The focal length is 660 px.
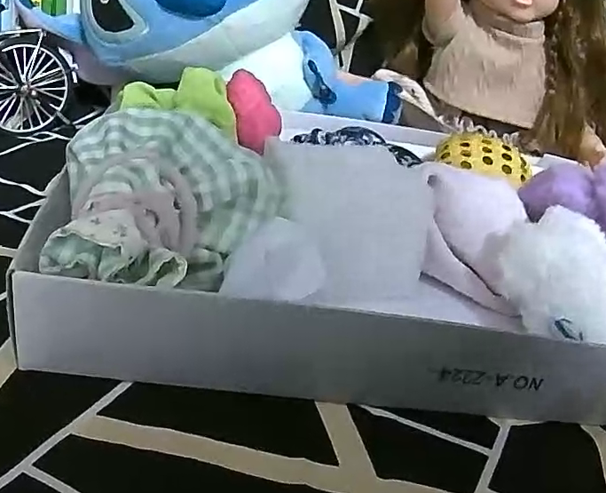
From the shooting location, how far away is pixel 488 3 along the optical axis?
1.416ft

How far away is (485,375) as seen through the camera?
0.202m

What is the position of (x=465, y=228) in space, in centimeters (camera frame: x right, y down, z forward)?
(6.6, -0.9, 26.4)

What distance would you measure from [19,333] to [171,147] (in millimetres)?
88

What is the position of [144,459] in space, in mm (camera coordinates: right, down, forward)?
(-42, 57, 167)

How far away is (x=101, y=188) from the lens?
206 millimetres

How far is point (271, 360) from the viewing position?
195 mm

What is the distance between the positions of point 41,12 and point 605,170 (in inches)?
13.68

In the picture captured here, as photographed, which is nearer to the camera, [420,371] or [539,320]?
[420,371]

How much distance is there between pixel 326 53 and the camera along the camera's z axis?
0.410 meters

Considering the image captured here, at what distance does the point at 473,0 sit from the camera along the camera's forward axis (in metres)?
0.446

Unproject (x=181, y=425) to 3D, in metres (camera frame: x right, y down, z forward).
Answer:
(-0.034, 0.051, 0.182)

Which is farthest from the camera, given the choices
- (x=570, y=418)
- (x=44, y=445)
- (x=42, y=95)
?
(x=42, y=95)

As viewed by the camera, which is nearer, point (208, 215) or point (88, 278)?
point (88, 278)

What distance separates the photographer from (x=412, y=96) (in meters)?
0.478

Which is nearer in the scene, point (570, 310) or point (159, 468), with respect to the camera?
point (159, 468)

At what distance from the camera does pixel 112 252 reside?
18.7cm

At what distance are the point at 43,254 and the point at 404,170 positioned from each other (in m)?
0.145

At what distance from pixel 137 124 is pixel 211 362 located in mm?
96

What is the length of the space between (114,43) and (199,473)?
0.939 ft

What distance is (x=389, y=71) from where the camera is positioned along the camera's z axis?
1.611 ft

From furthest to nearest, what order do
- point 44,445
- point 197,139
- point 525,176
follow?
point 525,176
point 197,139
point 44,445

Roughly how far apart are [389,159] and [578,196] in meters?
0.082
